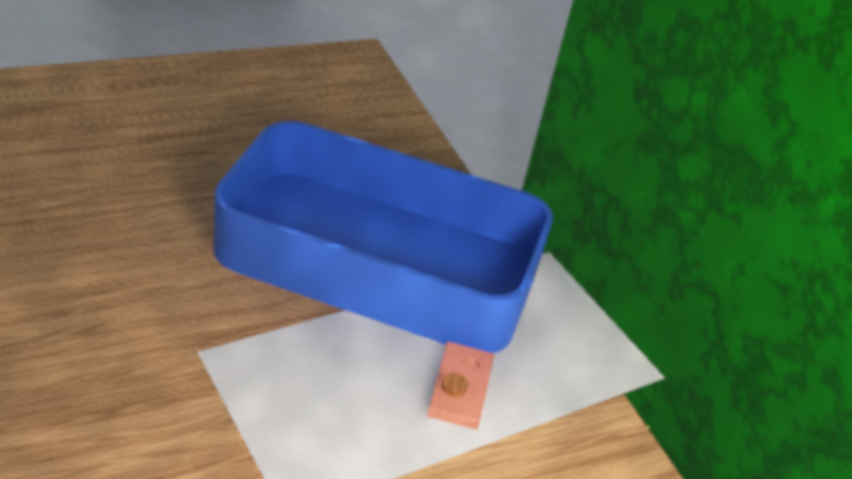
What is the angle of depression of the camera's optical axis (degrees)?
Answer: 40°
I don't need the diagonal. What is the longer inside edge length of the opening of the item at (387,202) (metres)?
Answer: 0.340 metres
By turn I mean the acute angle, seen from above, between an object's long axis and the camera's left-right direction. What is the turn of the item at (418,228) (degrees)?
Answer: 18°
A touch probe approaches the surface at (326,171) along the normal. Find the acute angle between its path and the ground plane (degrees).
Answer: 1°
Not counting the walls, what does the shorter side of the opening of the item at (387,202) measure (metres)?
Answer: 0.183 metres
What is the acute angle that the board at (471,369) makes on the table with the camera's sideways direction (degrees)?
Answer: 78°
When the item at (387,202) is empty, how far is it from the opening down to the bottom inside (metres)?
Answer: 0.075 metres
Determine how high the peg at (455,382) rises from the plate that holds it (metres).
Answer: 0.008 metres
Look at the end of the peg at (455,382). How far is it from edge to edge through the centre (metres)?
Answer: 0.026 metres
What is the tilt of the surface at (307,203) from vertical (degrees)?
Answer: 90°
